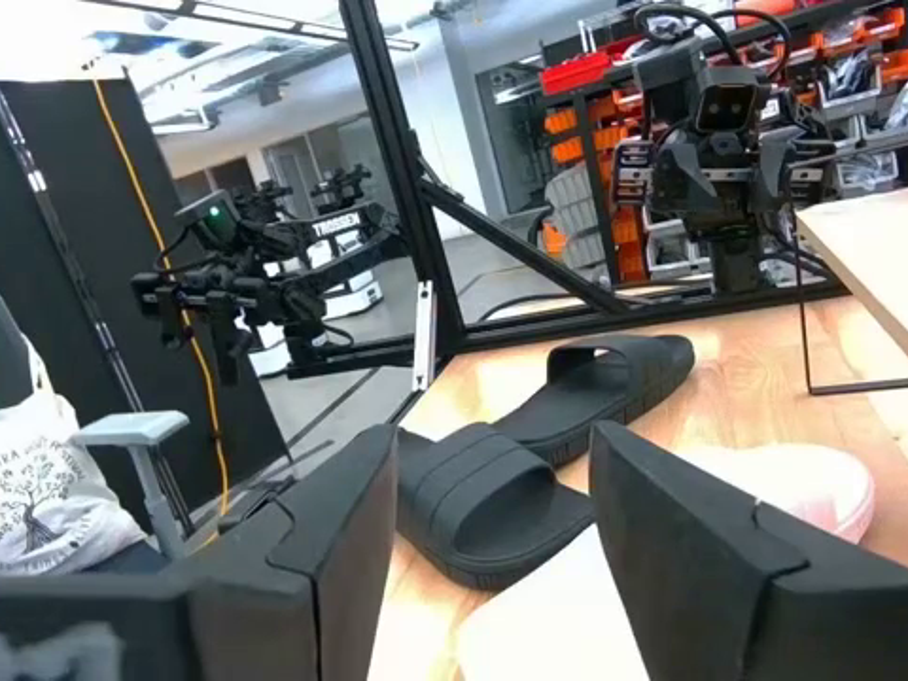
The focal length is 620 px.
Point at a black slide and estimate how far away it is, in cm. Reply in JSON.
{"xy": [490, 517], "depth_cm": 40.5}
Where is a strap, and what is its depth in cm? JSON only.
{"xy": [477, 462], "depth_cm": 43.1}
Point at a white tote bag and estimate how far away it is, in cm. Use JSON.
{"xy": [40, 521], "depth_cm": 118.4}
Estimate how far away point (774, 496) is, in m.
0.33
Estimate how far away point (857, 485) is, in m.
0.34
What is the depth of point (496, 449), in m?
0.44
